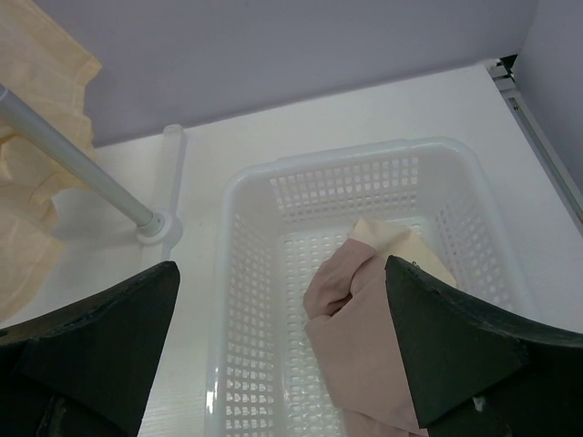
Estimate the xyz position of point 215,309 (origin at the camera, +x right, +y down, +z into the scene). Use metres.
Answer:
(-0.070, 0.079, 0.322)

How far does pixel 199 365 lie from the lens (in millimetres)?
405

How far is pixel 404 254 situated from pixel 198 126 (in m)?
0.40

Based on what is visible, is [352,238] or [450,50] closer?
[352,238]

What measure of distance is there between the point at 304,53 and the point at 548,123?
0.35 metres

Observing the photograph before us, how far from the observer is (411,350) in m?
0.12

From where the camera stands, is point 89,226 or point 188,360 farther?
point 89,226

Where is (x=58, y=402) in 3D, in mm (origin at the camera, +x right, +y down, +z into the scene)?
(-49, 38, 74)

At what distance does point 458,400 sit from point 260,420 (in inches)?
11.53

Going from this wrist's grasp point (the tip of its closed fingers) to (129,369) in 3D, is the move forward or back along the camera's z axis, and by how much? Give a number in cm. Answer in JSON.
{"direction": "back", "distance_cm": 4.4}

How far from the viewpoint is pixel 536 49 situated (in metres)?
0.51

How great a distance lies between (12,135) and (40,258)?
0.372 ft

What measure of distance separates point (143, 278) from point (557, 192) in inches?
19.38

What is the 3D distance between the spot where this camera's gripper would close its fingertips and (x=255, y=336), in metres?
0.24

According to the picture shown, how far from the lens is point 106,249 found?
1.672 feet

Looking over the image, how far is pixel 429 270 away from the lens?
1.283 ft

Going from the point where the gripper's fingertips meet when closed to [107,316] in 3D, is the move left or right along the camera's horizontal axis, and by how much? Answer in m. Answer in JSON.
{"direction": "left", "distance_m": 0.043}

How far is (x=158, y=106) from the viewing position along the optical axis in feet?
1.86

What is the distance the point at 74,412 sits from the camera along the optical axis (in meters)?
0.08

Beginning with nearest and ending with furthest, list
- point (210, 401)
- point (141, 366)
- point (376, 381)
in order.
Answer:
point (141, 366)
point (210, 401)
point (376, 381)

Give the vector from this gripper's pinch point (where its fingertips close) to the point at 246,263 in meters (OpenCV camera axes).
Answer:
(-0.044, 0.026, 0.230)

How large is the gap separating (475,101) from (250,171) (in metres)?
0.35

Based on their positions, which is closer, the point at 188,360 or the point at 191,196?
the point at 188,360

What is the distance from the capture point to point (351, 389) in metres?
0.31

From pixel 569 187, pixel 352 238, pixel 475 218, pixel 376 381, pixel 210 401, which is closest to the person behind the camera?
pixel 210 401

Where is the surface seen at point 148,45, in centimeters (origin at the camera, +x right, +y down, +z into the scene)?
(-19.5, -23.8, 48.2)

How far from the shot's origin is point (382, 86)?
22.22 inches
